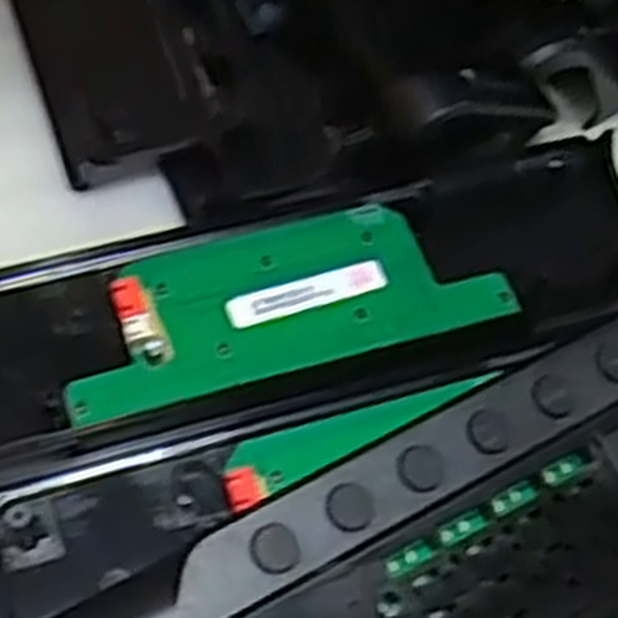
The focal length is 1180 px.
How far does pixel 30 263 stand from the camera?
37.0 centimetres

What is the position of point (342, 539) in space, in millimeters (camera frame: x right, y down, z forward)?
(8, 57, 292)

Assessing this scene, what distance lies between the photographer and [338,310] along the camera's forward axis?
361 millimetres

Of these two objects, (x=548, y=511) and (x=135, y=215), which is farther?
(x=135, y=215)

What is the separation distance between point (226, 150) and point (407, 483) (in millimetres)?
142

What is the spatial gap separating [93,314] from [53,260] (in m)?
0.024

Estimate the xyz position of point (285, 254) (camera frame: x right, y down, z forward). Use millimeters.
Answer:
(-7, -17, 369)

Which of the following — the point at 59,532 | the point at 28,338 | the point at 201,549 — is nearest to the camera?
the point at 201,549

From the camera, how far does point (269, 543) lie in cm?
28.8

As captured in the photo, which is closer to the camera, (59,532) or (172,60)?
(59,532)

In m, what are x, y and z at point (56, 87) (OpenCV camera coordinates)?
(-0.086, -0.076, 0.399)

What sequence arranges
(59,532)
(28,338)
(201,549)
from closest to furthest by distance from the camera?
(201,549), (59,532), (28,338)

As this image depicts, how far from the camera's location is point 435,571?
11.78 inches

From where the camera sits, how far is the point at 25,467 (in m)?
0.329

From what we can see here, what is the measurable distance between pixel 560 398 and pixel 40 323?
157 millimetres

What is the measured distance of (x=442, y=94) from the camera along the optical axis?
37.8cm

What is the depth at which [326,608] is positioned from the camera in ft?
0.939

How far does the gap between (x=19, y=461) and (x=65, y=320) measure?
5.1 centimetres

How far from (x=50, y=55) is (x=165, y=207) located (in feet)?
0.236

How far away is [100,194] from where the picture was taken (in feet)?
1.270

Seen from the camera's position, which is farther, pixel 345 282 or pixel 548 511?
pixel 345 282

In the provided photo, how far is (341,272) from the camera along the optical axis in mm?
366
